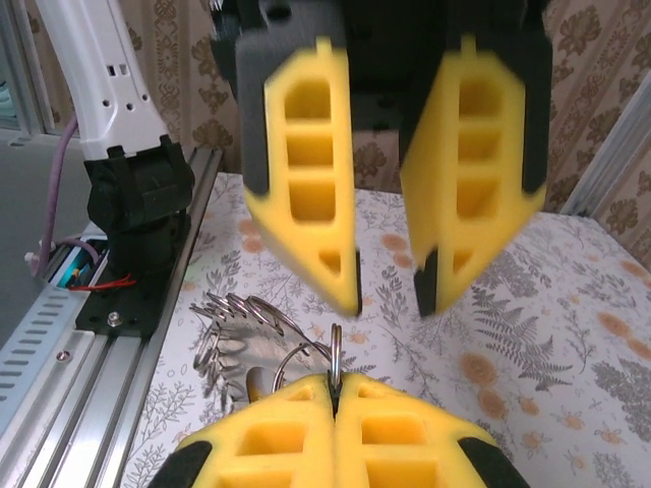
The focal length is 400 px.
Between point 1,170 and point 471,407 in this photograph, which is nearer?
point 471,407

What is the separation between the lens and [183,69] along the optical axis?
2.038 ft

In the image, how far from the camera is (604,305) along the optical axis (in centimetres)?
54.6

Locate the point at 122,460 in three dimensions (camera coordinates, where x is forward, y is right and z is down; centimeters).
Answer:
(29.2, -15.3, 16.1)

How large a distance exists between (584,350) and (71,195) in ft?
2.239

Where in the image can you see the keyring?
[334,358]

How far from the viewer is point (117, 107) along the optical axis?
33.0 centimetres

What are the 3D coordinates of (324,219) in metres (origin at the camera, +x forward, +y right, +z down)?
(0.100, -0.001, -0.006)

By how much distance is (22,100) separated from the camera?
2.003ft

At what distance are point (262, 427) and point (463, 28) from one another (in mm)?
97

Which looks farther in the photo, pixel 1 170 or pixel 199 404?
pixel 1 170

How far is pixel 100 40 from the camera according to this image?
1.037 feet

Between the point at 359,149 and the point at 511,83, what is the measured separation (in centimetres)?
65.2

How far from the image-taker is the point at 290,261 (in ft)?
0.319

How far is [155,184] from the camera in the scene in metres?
0.358

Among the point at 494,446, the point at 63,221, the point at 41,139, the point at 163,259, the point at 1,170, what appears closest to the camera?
the point at 494,446

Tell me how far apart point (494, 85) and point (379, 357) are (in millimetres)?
351

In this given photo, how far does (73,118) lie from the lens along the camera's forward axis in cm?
34.0
